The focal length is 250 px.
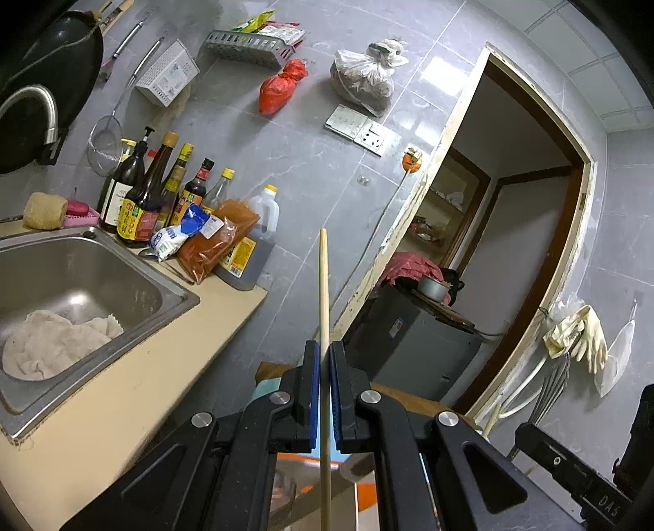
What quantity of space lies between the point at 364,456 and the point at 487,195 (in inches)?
88.81

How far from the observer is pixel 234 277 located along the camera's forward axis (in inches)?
22.19

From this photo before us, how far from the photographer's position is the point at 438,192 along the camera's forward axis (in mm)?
1821

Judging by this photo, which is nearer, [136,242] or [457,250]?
[136,242]

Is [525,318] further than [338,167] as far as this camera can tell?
Yes

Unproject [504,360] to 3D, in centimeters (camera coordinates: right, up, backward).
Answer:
(74.0, -30.7, -79.9)

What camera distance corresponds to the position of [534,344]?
2.331ft

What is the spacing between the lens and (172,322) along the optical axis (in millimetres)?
333

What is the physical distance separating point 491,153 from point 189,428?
2.450 metres

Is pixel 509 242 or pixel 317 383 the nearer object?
pixel 317 383

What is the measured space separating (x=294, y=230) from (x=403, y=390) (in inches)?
39.10

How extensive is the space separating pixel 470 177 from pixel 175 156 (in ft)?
7.011

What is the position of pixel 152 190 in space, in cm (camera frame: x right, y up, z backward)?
(-36.9, 20.5, -42.5)

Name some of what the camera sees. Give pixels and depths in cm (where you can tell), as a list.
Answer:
- steel sink [82, 262]
- crumpled white cloth [53, 343]
- single wooden chopstick [324, 286]: 15.1 cm
- beige counter [135, 368]: 21.8 cm

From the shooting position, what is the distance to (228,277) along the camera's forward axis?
564mm

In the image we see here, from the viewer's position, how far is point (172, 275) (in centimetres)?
45.7

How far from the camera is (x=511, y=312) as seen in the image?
1055 millimetres

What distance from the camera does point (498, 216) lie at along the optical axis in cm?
149.5
